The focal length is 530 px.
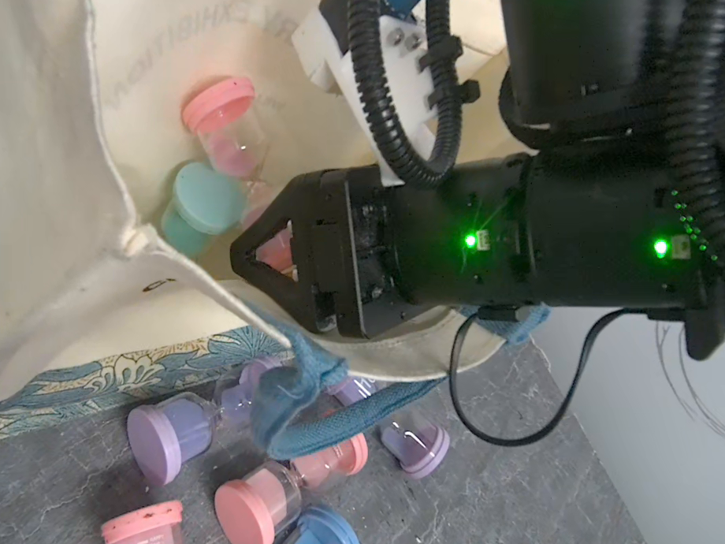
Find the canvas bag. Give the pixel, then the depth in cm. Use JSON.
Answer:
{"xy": [11, 130], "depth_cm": 14.8}

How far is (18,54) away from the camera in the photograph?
138 millimetres

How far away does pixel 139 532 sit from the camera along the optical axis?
0.814 feet

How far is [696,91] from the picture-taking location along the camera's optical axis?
0.517 feet

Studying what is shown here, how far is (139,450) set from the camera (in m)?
0.29

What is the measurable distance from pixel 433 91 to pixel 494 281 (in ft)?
0.27

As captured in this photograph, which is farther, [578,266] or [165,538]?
[165,538]

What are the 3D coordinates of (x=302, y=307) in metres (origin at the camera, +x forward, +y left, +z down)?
(0.242, 0.030, 0.016)

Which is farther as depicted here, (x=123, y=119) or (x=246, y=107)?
(x=246, y=107)

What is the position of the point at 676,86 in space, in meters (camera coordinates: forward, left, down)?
(0.160, -0.082, -0.047)

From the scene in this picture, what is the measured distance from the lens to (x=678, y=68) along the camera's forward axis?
0.16 metres

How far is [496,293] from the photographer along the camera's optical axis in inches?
8.41

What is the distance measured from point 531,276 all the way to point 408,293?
52mm

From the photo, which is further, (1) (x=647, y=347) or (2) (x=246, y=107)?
(1) (x=647, y=347)

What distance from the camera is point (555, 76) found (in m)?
0.17

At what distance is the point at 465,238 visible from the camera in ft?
0.69

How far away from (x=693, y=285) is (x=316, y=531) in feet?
0.80

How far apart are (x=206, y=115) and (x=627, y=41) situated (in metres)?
0.21
